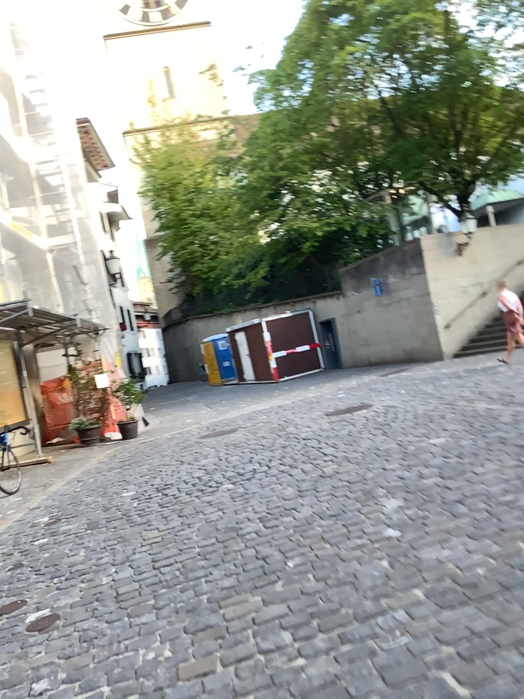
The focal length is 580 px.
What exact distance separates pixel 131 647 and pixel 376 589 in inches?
48.0

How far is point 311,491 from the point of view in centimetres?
474

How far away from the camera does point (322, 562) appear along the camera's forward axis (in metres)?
3.27

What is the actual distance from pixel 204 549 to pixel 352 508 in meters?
1.07

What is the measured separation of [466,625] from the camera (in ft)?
7.68

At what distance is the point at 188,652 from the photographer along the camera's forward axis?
8.63 ft

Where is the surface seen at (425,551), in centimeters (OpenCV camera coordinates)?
(89, 113, 312)

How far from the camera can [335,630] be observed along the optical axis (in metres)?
2.51

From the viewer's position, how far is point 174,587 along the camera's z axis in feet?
11.1

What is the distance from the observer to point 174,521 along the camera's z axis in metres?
4.69

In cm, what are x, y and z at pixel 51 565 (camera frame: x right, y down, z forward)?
(-154, 165, 427)

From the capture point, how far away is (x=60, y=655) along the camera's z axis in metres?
2.87

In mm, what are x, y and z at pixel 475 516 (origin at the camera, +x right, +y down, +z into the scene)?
(1284, 1043, 3469)

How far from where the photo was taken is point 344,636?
8.05 ft
